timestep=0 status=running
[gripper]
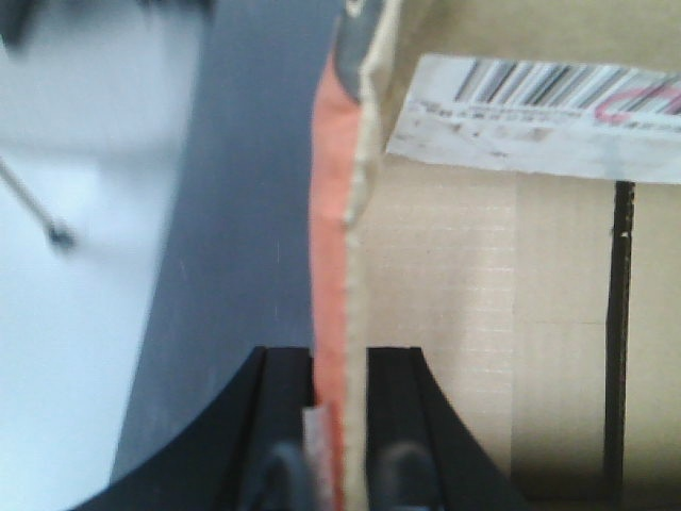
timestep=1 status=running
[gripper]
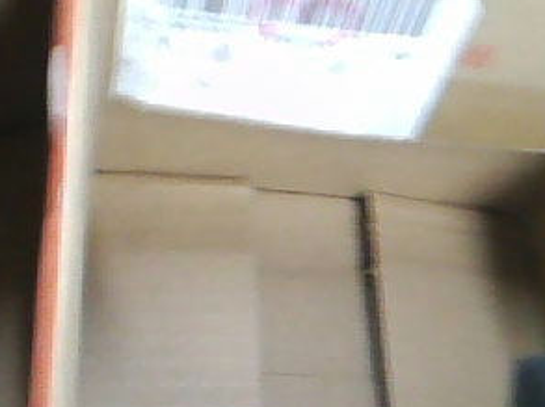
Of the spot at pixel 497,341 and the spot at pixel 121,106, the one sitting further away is the spot at pixel 497,341.
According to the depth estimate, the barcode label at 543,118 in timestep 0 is 6.6 in from the camera.
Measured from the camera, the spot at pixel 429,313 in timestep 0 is 9.7 in away.
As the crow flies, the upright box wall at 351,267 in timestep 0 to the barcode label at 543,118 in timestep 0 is 4.6 in.
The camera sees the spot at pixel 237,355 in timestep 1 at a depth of 12.8 in.
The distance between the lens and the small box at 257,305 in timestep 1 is 13.5 in.
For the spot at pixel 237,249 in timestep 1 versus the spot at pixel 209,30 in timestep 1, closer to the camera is the spot at pixel 209,30 in timestep 1.
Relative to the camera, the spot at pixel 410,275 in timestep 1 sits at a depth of 14.4 in.
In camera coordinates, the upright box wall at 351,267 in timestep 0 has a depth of 3.1 in.
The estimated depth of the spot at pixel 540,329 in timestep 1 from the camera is 14.5 in.
